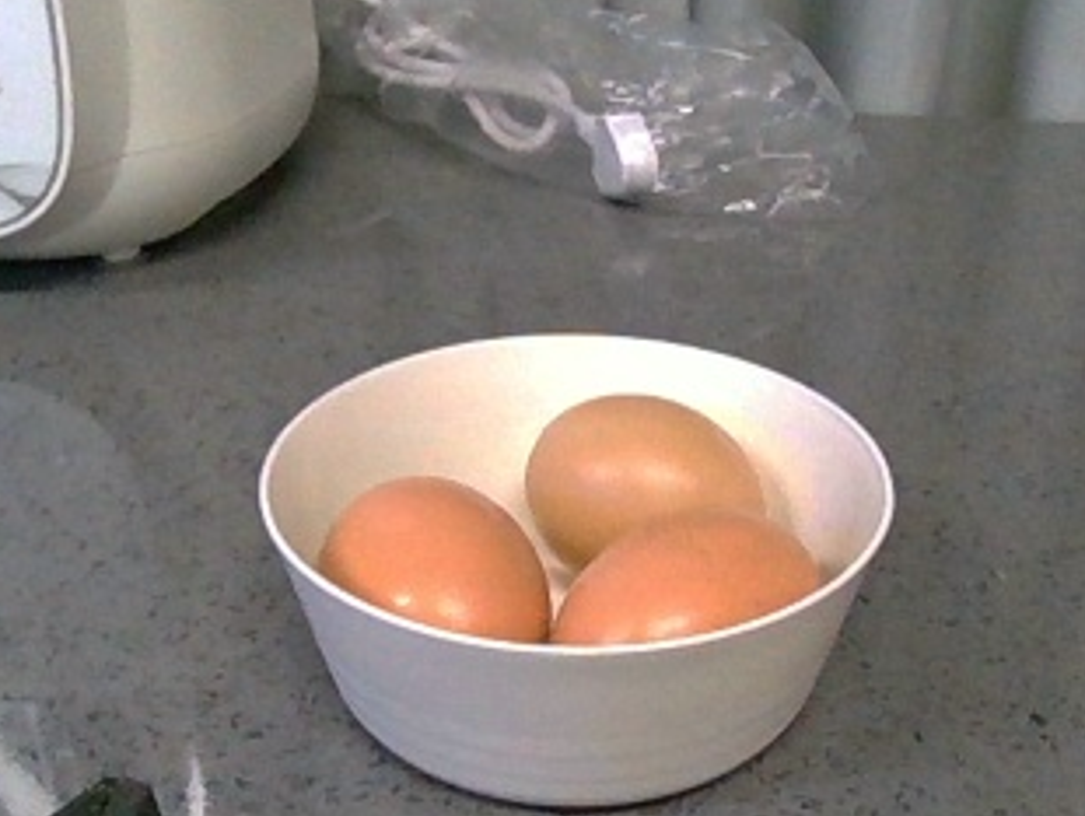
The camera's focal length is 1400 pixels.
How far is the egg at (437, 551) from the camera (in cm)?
26.7
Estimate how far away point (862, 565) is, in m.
0.240
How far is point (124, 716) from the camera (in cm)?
27.5
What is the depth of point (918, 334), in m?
0.451
